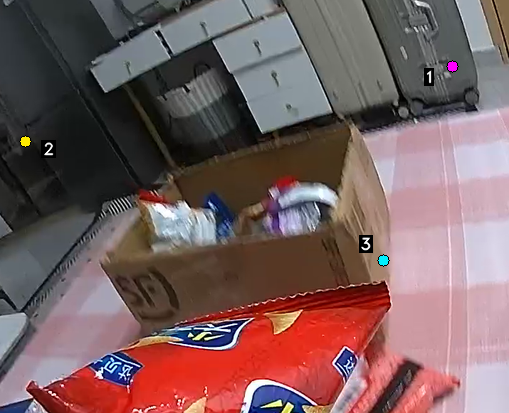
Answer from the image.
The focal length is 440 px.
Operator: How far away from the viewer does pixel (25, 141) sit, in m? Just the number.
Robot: 2.7
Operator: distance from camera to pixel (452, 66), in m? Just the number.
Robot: 1.7
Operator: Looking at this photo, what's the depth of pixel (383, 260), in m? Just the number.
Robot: 0.3
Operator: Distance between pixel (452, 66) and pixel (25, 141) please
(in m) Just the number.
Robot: 2.6
